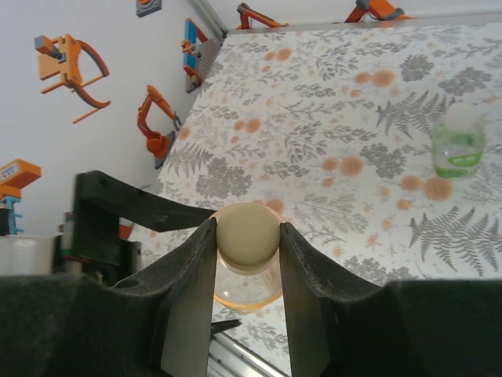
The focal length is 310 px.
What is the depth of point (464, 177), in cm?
48.4
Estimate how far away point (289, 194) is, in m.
0.62
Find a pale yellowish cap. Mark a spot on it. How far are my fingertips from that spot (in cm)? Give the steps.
Where the fingertips would meet: pixel (248, 227), depth ≈ 14.9 cm
Pale yellowish cap: pixel (248, 231), depth ≈ 14.0 cm
Forward = object depth - fingertip depth = 14.0 - 14.9 = -0.9 cm
Right of the fingertips ≈ 0.0 cm
Down from the fingertips ≈ 0.1 cm
Straight-line distance = √(forward² + right² + down²) = √((-0.9)² + 0.0² + 0.1²) = 0.9 cm
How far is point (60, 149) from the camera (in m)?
0.68
